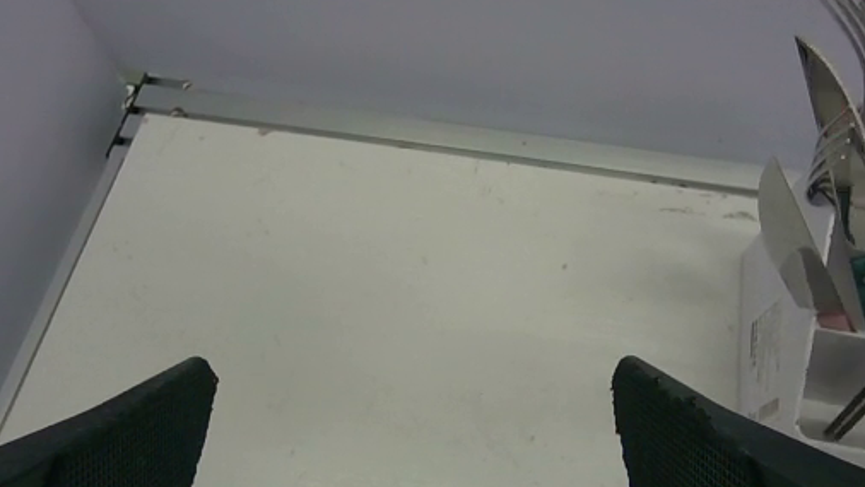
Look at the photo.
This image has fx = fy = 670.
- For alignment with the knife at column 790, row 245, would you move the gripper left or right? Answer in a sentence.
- In the photo, the knife at column 790, row 245 is found to the right of the gripper.
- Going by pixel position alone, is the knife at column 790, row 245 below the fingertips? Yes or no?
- No.
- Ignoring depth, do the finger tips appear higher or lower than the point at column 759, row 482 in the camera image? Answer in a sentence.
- The finger tips are higher in the camera image.
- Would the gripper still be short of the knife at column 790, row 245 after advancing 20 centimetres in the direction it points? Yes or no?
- no
